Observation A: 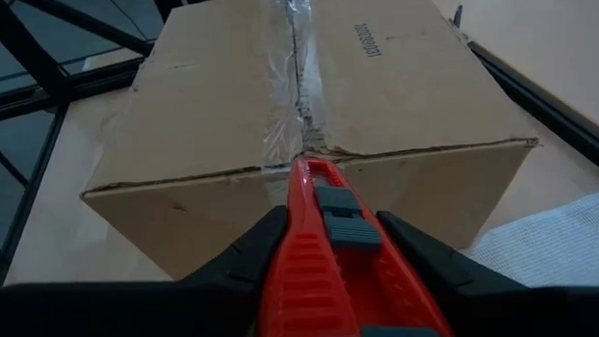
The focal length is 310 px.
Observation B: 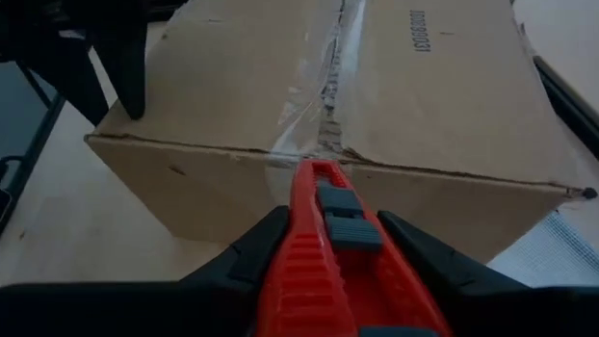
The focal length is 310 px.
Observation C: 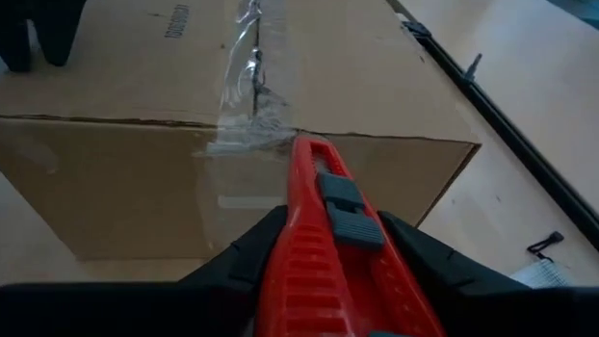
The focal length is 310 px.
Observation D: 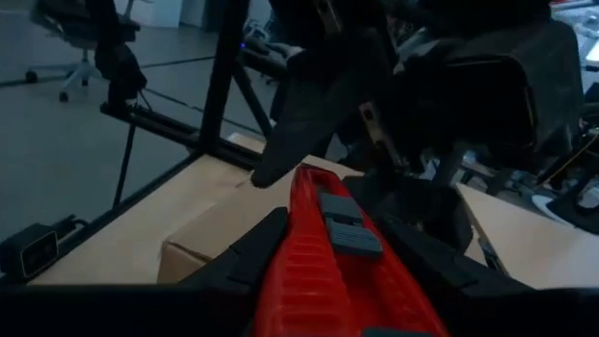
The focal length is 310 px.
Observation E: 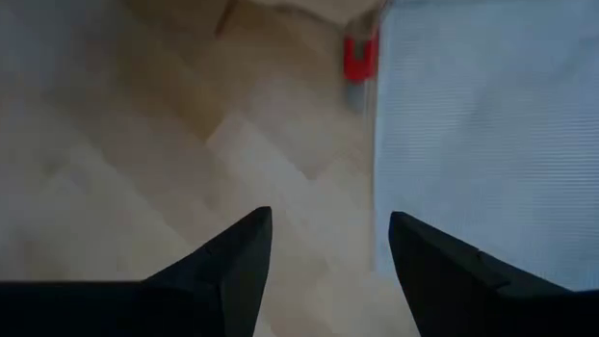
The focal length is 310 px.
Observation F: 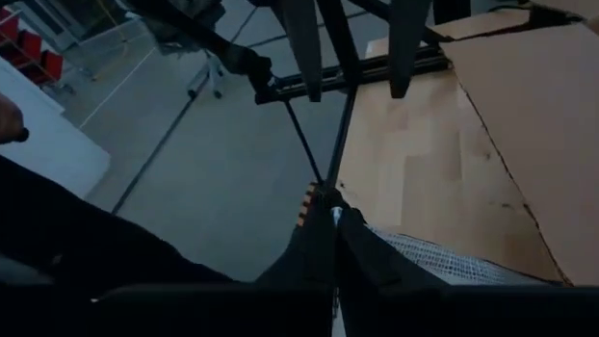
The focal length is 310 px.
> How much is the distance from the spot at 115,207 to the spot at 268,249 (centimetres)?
around 132.7 centimeters
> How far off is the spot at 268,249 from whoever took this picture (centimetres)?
around 147.8 centimeters
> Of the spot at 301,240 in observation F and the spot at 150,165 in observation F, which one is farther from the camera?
the spot at 150,165 in observation F
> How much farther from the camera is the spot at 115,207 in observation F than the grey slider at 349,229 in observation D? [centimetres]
208.3 centimeters
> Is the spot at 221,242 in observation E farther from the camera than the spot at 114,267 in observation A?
no
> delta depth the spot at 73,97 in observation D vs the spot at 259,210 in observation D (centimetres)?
around 218.7 centimeters
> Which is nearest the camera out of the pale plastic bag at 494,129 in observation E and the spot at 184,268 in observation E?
the spot at 184,268 in observation E
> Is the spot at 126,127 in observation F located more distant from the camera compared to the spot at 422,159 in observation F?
yes
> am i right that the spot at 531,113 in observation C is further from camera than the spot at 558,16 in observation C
no
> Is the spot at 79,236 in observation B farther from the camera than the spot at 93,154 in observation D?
no
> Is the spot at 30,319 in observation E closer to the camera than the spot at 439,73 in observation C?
yes
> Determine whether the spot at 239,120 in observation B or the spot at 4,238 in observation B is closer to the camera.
the spot at 239,120 in observation B
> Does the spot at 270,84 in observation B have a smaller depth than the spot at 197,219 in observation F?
yes
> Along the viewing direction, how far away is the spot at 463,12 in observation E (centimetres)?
around 25.2 centimeters
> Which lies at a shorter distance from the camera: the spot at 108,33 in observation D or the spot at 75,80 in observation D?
the spot at 108,33 in observation D
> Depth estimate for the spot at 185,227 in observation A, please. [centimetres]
around 23.5 centimeters
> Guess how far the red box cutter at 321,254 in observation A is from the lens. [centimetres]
around 7.0 centimeters
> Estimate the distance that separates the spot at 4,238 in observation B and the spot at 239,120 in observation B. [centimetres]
around 34.8 centimeters
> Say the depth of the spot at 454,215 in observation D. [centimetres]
around 19.3 centimeters
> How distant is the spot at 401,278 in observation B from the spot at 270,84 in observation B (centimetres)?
around 17.3 centimeters
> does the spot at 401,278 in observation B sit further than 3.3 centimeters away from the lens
yes
